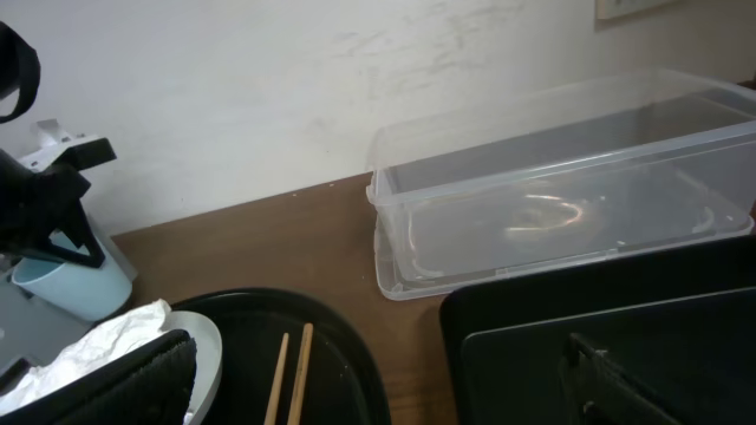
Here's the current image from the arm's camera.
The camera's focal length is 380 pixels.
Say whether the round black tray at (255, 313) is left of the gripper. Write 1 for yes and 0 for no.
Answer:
1
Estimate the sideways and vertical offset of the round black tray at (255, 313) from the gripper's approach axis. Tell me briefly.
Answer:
You'd move 0.120 metres to the left and 0.179 metres down.
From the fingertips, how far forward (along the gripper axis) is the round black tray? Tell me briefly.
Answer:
Looks like 0.231 metres.
